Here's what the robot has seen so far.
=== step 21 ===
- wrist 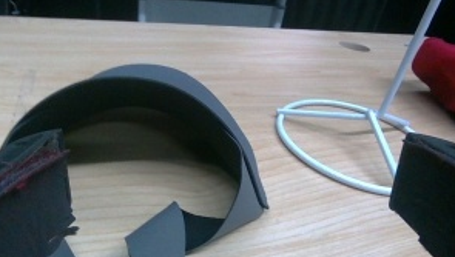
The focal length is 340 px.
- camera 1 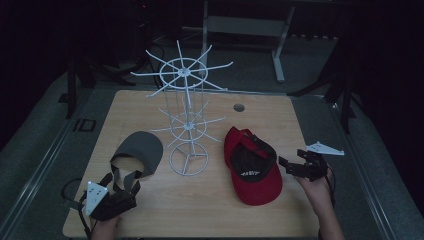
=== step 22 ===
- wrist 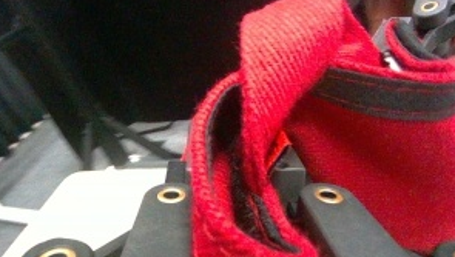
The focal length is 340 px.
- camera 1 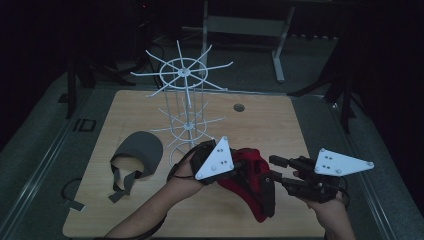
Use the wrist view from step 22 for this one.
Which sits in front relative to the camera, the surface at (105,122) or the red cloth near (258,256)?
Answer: the red cloth near (258,256)
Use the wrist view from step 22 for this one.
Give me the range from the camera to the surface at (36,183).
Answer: 181.5 centimetres
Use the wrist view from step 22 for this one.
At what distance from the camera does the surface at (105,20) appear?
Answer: 133.4 centimetres
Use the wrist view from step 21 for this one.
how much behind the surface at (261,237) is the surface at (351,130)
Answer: 12.5 centimetres
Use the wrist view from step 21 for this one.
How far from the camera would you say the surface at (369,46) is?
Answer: 58.1 centimetres
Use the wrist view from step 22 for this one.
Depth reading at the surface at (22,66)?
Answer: 130.9 centimetres
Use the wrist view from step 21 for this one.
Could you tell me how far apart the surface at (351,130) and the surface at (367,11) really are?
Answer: 255.3 centimetres
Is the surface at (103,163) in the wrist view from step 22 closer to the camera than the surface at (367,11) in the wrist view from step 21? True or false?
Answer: true
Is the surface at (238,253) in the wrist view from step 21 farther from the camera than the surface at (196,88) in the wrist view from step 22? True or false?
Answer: false
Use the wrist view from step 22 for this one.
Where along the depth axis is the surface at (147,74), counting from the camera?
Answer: 147.1 centimetres
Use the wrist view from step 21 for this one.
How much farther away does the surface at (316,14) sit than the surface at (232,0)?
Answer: 36.0 centimetres
